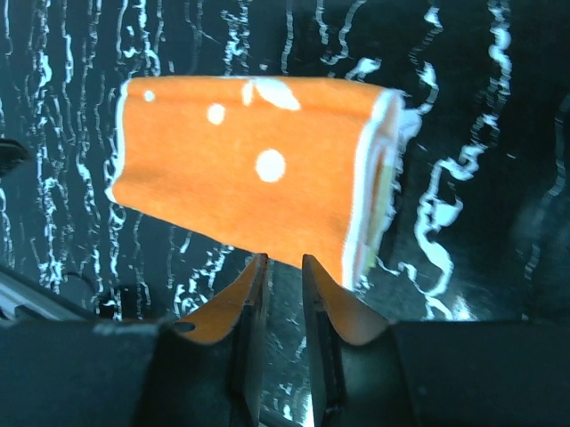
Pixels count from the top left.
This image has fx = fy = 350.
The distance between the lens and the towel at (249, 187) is 27 cm.
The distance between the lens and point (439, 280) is 22 cm.
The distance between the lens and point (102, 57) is 37 cm.
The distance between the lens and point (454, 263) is 22 cm.
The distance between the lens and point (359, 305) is 9 cm.
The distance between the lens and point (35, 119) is 45 cm.
